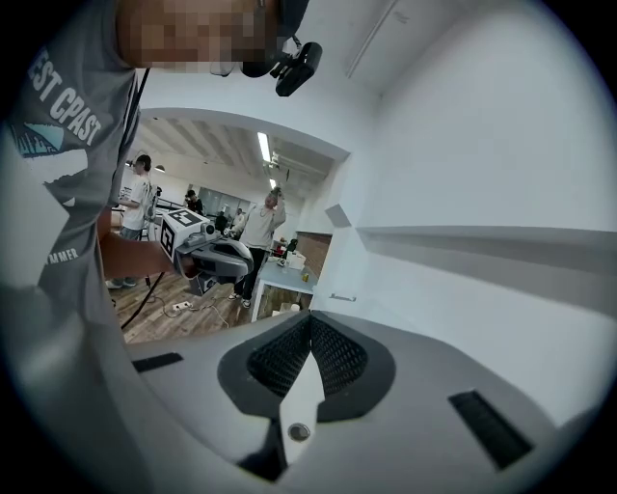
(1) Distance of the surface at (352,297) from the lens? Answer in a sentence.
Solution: The camera is separated from the surface at (352,297) by 839 millimetres.
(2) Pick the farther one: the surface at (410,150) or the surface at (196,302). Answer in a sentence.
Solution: Given the surface at (410,150) and the surface at (196,302), the farther one from the lens is the surface at (196,302).
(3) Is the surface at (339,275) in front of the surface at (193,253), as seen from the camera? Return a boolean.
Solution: False
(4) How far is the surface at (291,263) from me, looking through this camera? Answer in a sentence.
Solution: Relative to the camera, the surface at (291,263) sits at a depth of 2216 millimetres.
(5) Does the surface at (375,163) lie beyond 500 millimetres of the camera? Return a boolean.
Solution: True
